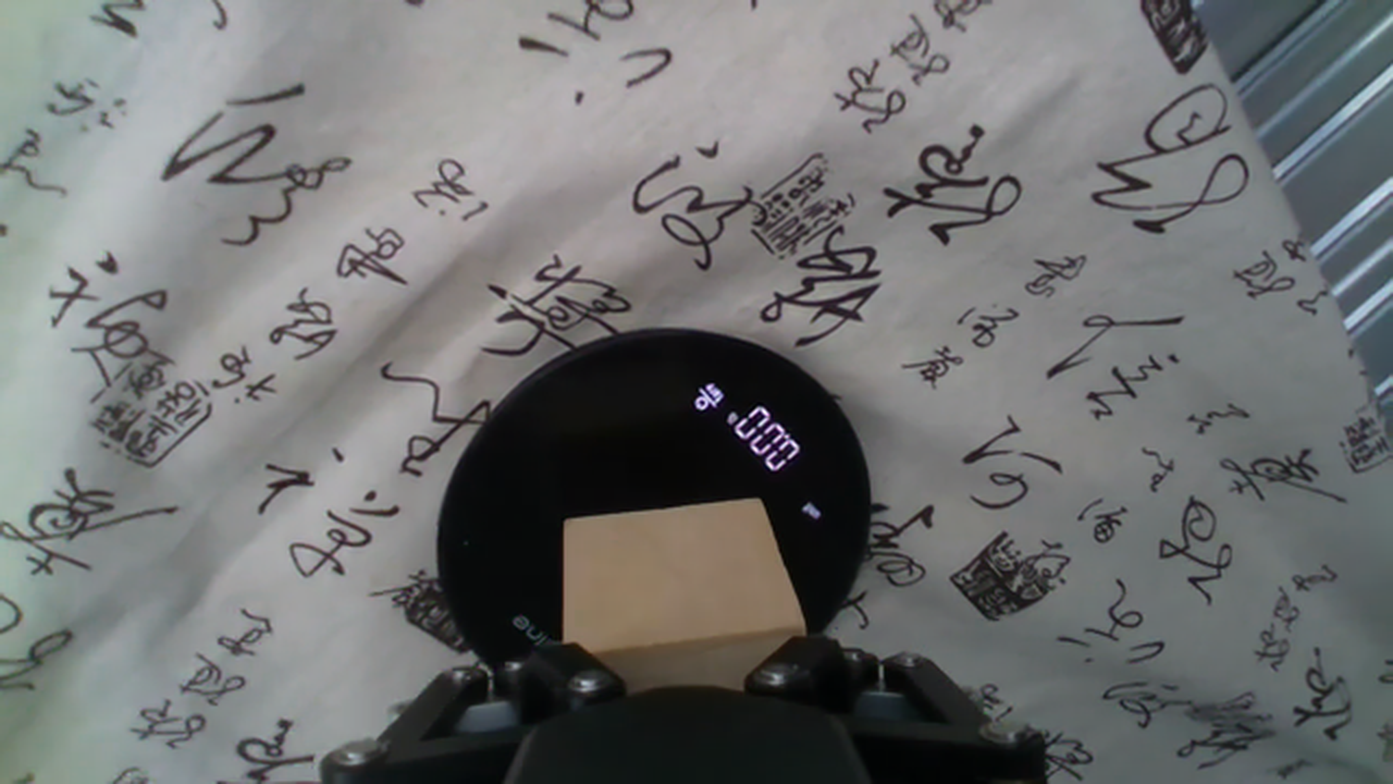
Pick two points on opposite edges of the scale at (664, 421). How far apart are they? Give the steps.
True size ≈ 13.7 cm
Edge pixels: (442, 511), (864, 468)
Size in pixels = √((864 − 442)² + (511 − 468)²) = 424 px
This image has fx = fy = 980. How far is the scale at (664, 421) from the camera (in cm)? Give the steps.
Depth = focal length × true size ÷ size in pixels = 980 × 13.7 ÷ 424 = 31.7 cm
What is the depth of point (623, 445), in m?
0.31
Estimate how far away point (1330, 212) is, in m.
0.37
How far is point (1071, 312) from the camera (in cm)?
34.4
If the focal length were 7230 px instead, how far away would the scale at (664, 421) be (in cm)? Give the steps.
Depth = focal length × true size ÷ size in pixels = 7230 × 13.7 ÷ 424 = 233.6 cm
